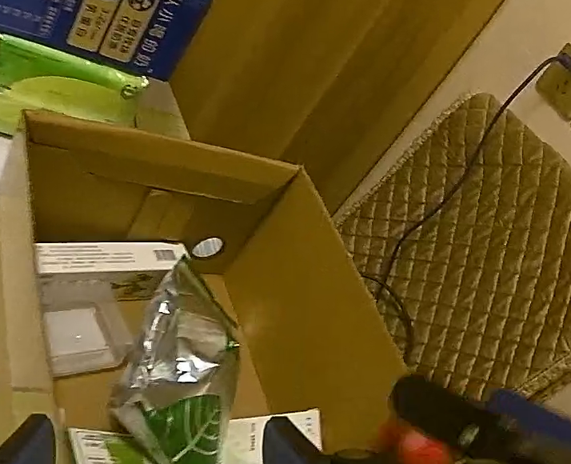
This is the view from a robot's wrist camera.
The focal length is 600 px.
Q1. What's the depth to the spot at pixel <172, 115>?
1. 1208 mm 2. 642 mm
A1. 2. 642 mm

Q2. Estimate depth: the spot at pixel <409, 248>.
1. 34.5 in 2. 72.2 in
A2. 1. 34.5 in

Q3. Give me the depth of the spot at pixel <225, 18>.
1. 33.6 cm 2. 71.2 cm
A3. 2. 71.2 cm

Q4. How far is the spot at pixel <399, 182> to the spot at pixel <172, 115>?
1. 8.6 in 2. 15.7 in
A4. 2. 15.7 in

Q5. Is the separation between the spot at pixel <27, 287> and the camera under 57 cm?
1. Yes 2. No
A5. 1. Yes

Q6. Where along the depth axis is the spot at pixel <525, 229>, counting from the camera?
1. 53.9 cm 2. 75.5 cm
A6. 2. 75.5 cm

